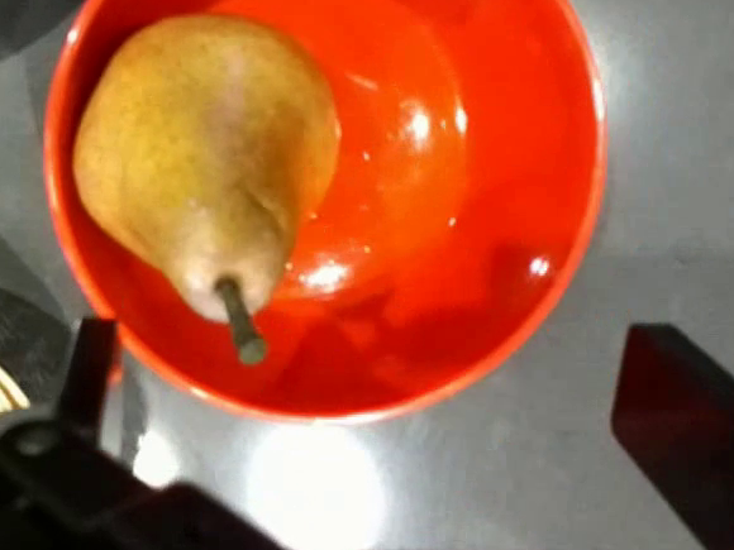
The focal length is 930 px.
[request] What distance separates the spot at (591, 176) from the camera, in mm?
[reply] Its depth is about 243 millimetres.
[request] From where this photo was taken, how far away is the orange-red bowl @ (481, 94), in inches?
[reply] 10.9 inches, roughly.
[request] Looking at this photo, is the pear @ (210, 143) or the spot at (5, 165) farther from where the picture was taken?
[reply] Probably the spot at (5, 165).
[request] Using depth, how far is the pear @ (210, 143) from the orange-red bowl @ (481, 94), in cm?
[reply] About 11.2 centimetres, straight-line.
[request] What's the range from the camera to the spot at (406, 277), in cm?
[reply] Approximately 28.6 centimetres.
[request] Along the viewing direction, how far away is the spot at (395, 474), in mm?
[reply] The depth is 315 millimetres.
